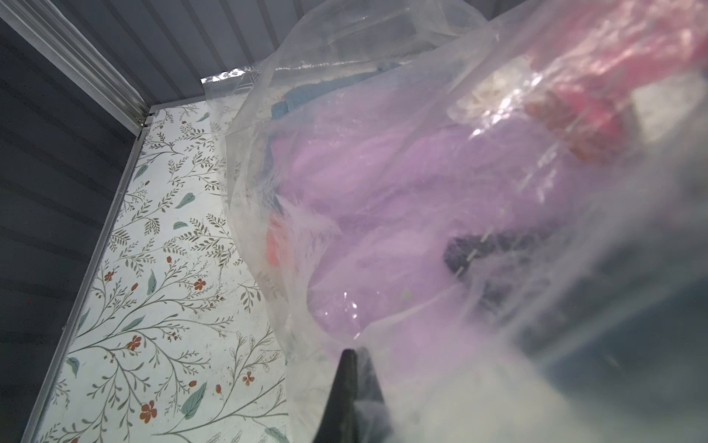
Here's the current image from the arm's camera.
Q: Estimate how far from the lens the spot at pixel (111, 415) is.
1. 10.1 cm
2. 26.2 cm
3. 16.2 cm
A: 2.
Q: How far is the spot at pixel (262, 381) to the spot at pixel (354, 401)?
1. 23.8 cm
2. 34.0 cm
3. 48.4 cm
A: 1.
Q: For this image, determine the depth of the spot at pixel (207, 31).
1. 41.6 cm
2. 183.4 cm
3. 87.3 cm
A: 1.
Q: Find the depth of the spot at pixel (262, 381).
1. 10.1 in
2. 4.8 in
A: 1.
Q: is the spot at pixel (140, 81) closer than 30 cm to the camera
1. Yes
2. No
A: 2.
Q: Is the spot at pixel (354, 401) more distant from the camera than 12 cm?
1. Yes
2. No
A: 2.
